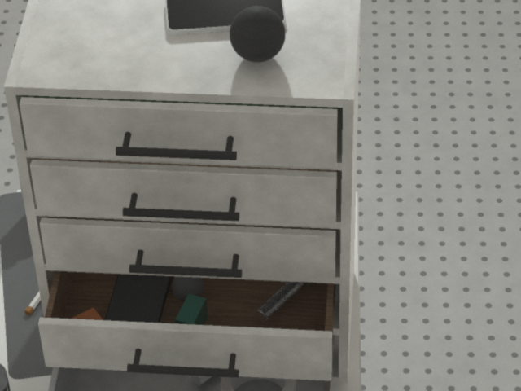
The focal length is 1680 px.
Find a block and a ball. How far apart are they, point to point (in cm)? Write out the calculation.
Block: pixel (193, 311), depth ≈ 221.7 cm
Ball: pixel (187, 287), depth ≈ 225.1 cm
Difference in the image plane ≈ 3.2 cm
Depth difference = 225.1 − 221.7 = 3.4 cm
Total distance = √(difference in the image plane² + depth difference²) = √(3.2² + 3.4²) = 4.7 cm
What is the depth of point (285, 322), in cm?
225.1
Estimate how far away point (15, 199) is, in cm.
259.7
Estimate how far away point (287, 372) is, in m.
2.175
